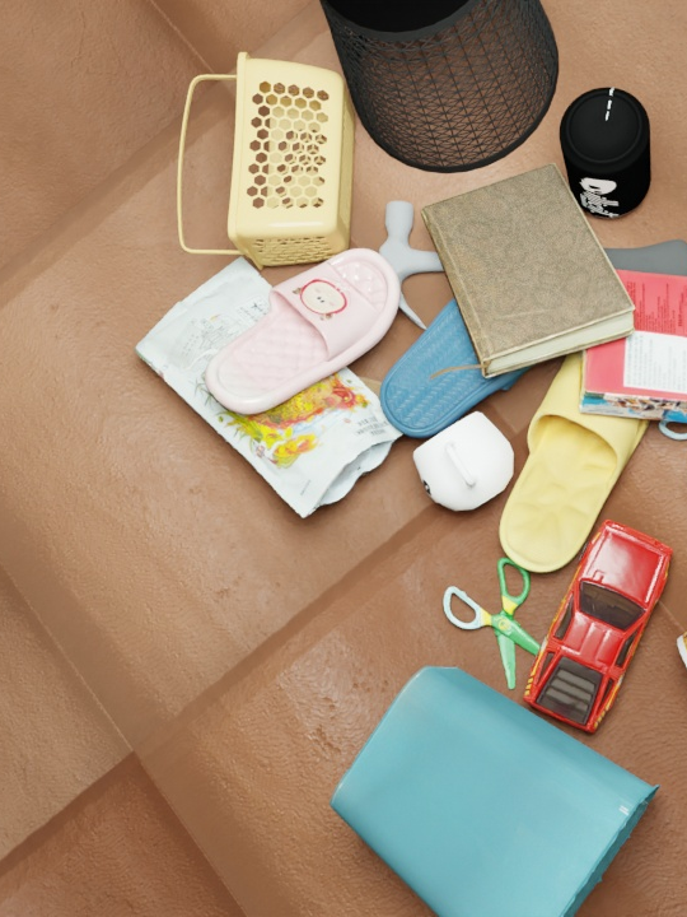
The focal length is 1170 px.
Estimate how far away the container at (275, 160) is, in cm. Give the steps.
Edges: (258, 57), (258, 268)
Actual size parallel to the image plane ≈ 20.9 cm
Size in pixels = 268 − 57 = 211 px
Distance from the camera = focal length × actual size / size in pixels = 1170 × 20.9 / 211 = 115.9 cm
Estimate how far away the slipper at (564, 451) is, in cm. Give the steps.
Edges: (582, 354), (531, 572)
Actual size parallel to the image plane ≈ 21.0 cm
Size in pixels = √((582 − 531)² + (572 − 354)²) = 224 px
Distance from the camera = focal length × actual size / size in pixels = 1170 × 21.0 / 224 = 109.7 cm
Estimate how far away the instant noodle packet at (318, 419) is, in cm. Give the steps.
Edges: (182, 299), (359, 478)
Actual size parallel to the image plane ≈ 24.7 cm
Size in pixels = √((359 − 182)² + (478 − 299)²) = 252 px
Distance from the camera = focal length × actual size / size in pixels = 1170 × 24.7 / 252 = 114.7 cm
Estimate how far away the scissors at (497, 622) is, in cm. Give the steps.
Edges: (441, 598), (516, 682)
Actual size parallel to the image plane ≈ 10.8 cm
Size in pixels = √((516 − 441)² + (682 − 598)²) = 113 px
Distance from the camera = focal length × actual size / size in pixels = 1170 × 10.8 / 113 = 111.8 cm
